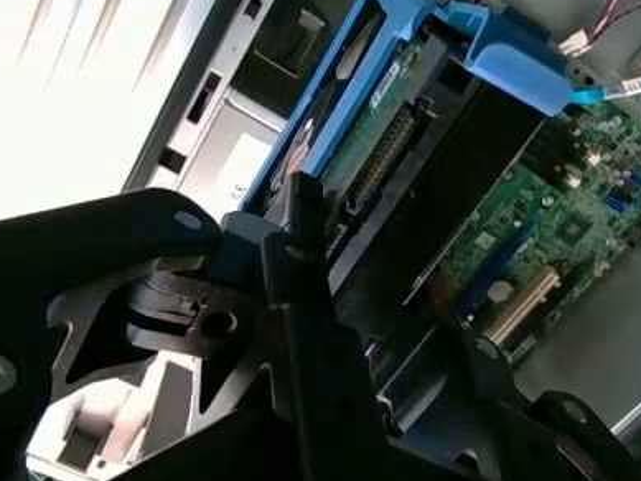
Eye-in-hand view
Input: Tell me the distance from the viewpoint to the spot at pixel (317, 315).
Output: About 9.9 centimeters.
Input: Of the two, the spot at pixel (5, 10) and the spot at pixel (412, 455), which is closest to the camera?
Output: The spot at pixel (412, 455), it seems.
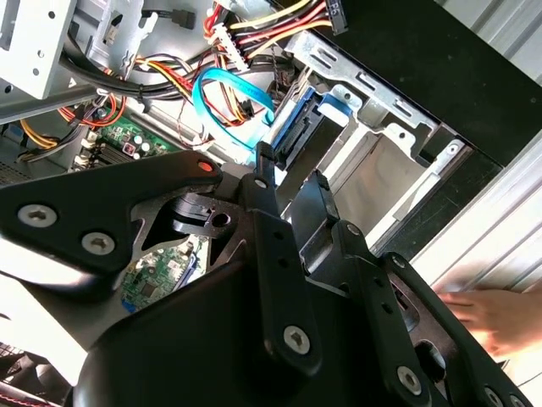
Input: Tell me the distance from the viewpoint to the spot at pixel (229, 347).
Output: About 6.5 centimeters.
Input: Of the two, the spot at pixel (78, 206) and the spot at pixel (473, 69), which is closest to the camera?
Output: The spot at pixel (78, 206), it seems.
